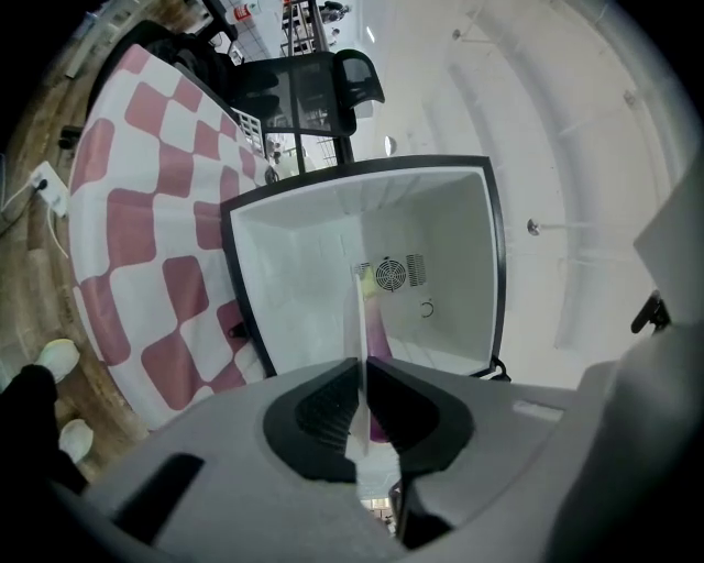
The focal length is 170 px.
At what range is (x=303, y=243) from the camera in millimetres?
449

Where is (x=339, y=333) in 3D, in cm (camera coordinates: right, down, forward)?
(-4.6, 16.4, 48.8)

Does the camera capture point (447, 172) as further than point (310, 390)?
Yes

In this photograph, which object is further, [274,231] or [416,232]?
[416,232]

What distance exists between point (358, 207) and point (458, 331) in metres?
0.387

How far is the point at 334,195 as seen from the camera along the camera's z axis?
262 mm

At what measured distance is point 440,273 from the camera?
1.352 ft

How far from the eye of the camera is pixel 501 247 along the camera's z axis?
23.3 centimetres

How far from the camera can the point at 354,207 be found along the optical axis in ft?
1.173

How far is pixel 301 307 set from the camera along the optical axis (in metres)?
0.449

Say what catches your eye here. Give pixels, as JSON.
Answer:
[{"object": "eggplant", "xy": [381, 330]}]

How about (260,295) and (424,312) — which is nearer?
(260,295)

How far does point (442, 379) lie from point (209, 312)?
0.993 ft

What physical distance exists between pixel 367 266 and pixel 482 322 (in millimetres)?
308

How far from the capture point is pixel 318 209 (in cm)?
32.5

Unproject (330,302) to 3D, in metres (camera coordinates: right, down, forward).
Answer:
(-0.069, 0.067, 0.475)

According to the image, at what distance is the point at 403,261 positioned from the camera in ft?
1.481

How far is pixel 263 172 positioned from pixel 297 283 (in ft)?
1.163
